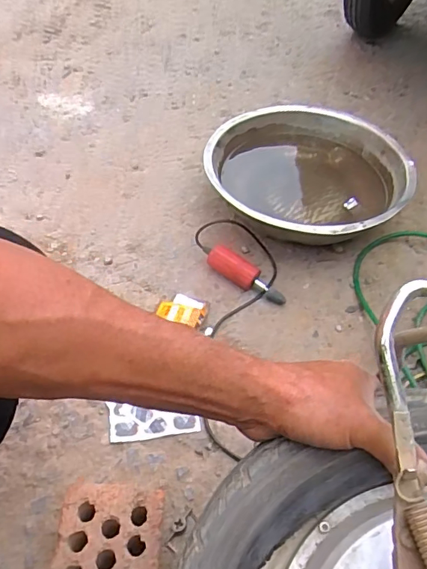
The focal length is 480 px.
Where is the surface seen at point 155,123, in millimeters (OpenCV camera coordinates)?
(-137, -380, 1159)

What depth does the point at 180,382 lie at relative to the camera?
0.302 m

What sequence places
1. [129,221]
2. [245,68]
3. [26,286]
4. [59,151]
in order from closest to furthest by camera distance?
[26,286] → [129,221] → [59,151] → [245,68]

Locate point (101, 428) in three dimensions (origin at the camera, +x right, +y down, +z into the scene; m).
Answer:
(-0.156, 0.200, 0.653)

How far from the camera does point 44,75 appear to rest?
4.105 feet

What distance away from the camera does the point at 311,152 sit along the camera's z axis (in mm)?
1073

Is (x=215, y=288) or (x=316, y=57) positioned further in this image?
(x=316, y=57)

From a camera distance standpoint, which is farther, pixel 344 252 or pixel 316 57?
pixel 316 57

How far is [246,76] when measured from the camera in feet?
4.460

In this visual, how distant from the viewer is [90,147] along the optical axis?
106.1 centimetres

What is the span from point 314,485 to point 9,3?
174.4 cm

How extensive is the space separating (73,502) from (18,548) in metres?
0.123

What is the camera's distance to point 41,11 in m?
1.490

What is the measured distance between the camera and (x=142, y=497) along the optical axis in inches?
20.24

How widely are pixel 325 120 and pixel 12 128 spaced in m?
0.691

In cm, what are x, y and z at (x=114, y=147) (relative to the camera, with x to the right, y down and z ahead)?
(-21.6, -29.8, 106.7)

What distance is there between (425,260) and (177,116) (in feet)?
2.191

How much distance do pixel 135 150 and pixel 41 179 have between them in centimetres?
21.2

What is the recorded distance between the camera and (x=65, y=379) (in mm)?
283

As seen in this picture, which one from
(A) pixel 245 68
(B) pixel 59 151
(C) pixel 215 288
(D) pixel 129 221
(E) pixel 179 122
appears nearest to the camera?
(C) pixel 215 288

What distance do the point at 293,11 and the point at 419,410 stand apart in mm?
1755

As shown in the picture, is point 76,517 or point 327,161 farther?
point 327,161

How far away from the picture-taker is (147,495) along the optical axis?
0.515 metres
